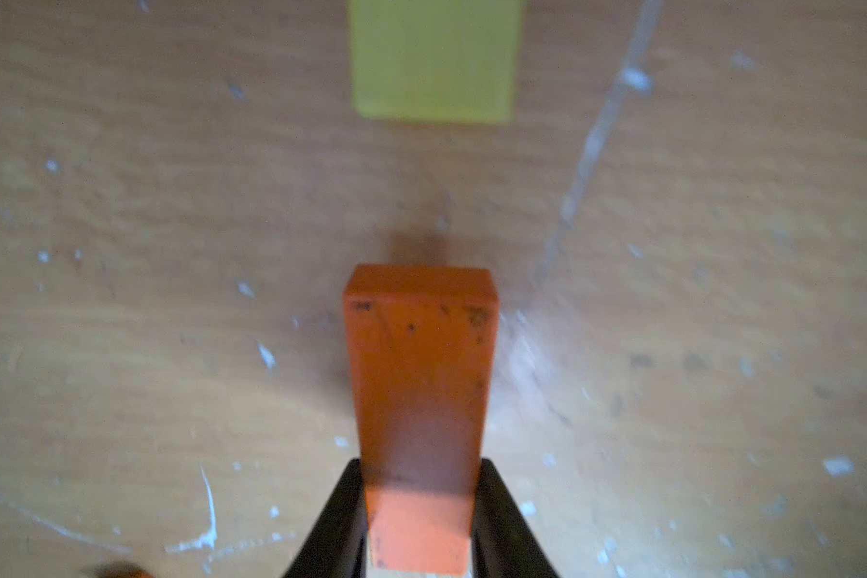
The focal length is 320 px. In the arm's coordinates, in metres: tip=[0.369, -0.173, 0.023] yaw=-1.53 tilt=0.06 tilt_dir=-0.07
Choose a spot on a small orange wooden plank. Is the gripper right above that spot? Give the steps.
Small orange wooden plank: at (421, 313)
Where the gripper would land: (415, 475)
Offset right in the picture: about 0.001 m
Offset up in the picture: about 0.056 m
Picture right, in the arm's axes = (cos(yaw), sin(yaw)) = (cos(-1.53), sin(-1.53)) = (0.041, -0.999)
Picture up, in the arm's axes = (-sin(yaw), cos(yaw)) = (0.999, 0.041)
Move = offset right * picture right + offset up * picture up = 0.001 * (0.041, -0.999) + 0.056 * (0.999, 0.041) = (0.056, 0.001) m
Target = tip + move = (0.369, -0.173) + (0.056, 0.001) = (0.425, -0.172) m
Distance to move = sqrt(0.056^2 + 0.001^2) = 0.056 m
Lined up (within 0.02 m)? 0.056 >= 0.02, so no
